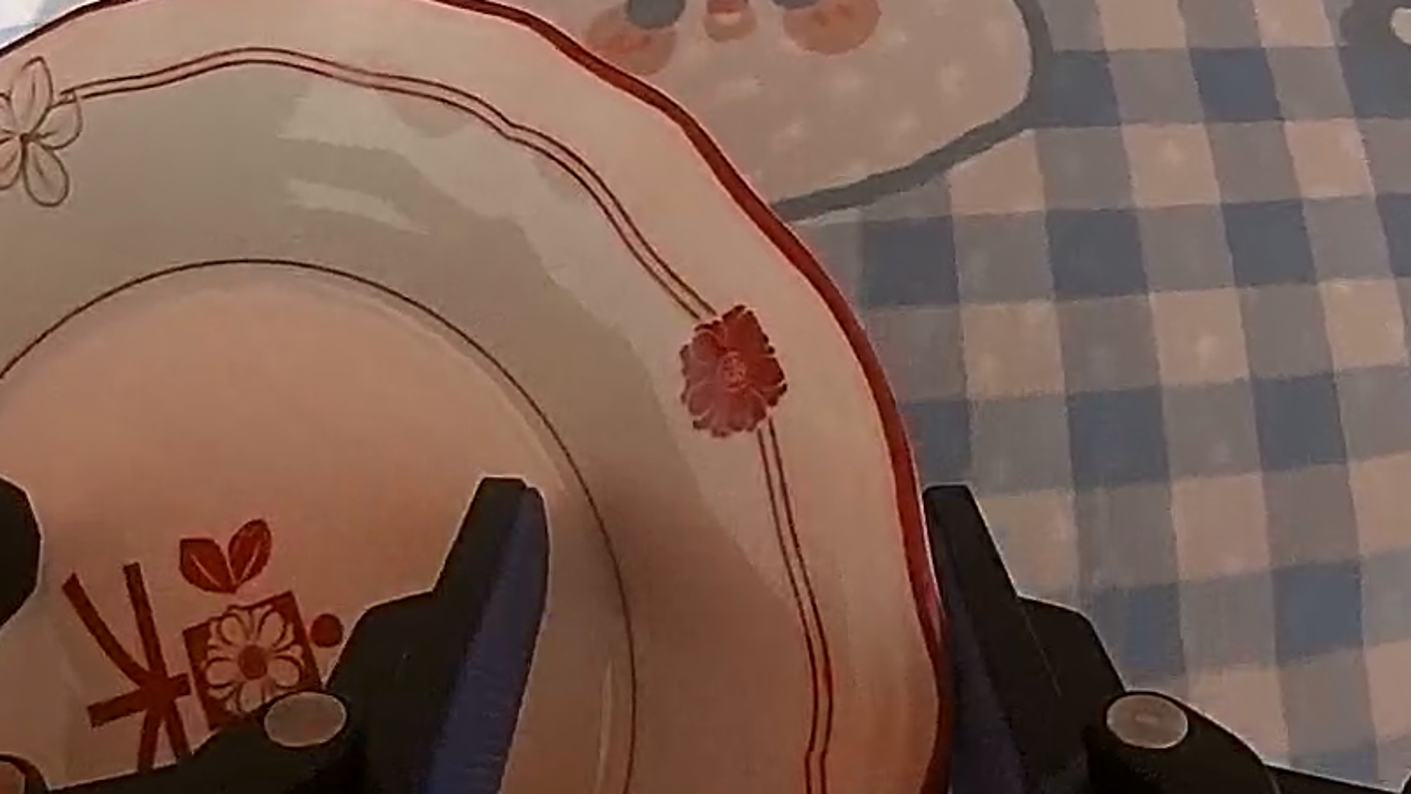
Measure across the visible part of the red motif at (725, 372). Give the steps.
Real size ~ 1.2 cm
Edges: (702, 325), (754, 429)
Apparent size = sqrt((754 - 702)**2 + (429 - 325)**2) = 116 px
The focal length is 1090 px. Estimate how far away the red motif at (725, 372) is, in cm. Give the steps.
Depth = focal length * real size / apparent size = 1090 * 1.2 / 116 = 11.3 cm
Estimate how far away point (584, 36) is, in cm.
18.3
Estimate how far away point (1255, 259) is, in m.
0.154
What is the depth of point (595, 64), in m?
0.125
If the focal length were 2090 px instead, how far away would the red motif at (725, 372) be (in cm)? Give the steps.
Depth = focal length * real size / apparent size = 2090 * 1.2 / 116 = 21.6 cm
